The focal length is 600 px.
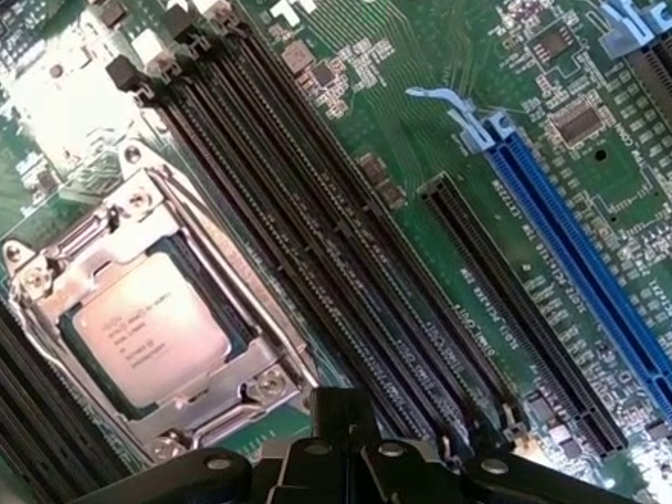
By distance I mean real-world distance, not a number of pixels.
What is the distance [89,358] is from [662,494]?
0.179 meters

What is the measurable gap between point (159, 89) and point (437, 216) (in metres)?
0.087

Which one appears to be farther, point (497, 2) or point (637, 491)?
point (637, 491)

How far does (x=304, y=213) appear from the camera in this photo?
0.570ft

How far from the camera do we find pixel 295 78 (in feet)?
0.551

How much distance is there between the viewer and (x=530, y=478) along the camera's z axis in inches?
4.11

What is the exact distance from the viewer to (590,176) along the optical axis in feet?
0.538

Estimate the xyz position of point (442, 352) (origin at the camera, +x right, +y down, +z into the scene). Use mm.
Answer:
(30, 29, 177)

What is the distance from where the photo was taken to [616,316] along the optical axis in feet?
0.528

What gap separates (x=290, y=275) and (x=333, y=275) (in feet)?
0.041

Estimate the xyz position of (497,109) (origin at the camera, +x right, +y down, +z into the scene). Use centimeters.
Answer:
(4.2, -3.8, 16.3)

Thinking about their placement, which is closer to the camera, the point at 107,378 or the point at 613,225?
the point at 613,225

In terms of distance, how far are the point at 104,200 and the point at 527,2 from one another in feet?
0.428

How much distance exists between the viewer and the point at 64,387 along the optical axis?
0.203 meters

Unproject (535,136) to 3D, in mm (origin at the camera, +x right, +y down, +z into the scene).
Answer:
(53, -31, 163)

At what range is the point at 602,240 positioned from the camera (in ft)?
0.549

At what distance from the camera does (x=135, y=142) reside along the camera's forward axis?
0.177 meters

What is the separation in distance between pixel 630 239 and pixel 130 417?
6.28 inches

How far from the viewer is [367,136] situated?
169mm
